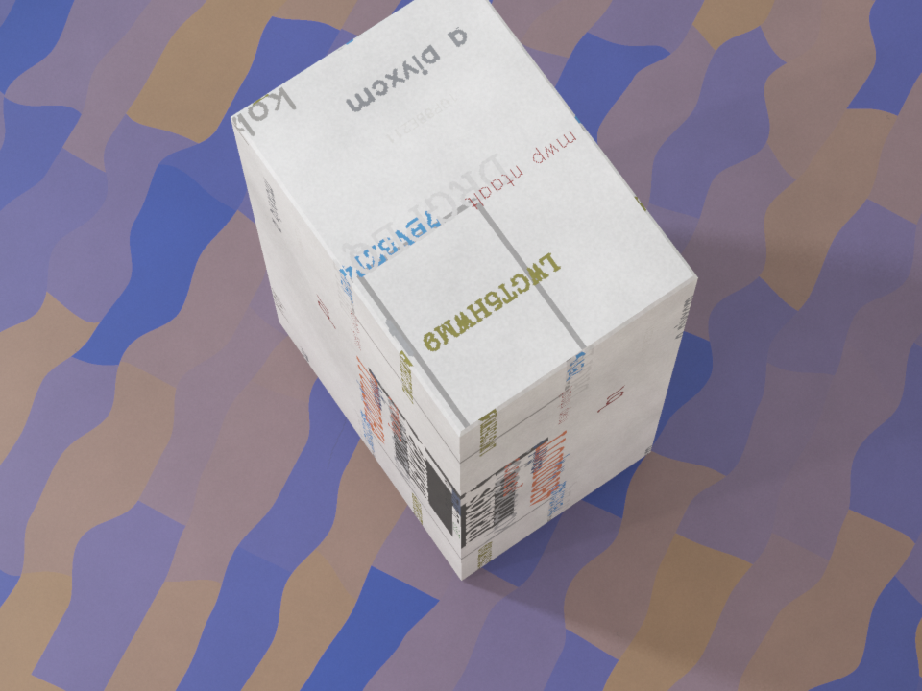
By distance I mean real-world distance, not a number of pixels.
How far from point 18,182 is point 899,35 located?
258mm

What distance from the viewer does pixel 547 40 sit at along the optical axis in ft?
2.467

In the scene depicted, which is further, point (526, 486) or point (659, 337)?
point (526, 486)

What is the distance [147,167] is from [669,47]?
0.155 meters

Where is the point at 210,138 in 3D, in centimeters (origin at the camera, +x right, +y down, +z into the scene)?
(-7.2, -5.9, 74.4)

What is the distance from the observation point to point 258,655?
2.299ft

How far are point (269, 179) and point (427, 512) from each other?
5.25 inches

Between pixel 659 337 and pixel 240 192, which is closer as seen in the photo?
pixel 659 337

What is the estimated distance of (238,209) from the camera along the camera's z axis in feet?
2.419

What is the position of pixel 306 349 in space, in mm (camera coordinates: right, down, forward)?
(-42, 1, 708)

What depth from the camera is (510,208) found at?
571 mm

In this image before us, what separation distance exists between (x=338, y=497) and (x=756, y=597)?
0.385 feet

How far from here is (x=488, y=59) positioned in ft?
1.907

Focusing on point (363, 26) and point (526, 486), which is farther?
point (363, 26)

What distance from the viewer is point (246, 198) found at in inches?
29.07

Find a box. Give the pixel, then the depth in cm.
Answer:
(464, 272), 56.7 cm

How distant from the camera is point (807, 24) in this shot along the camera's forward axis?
2.471 ft

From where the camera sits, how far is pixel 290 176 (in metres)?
0.573
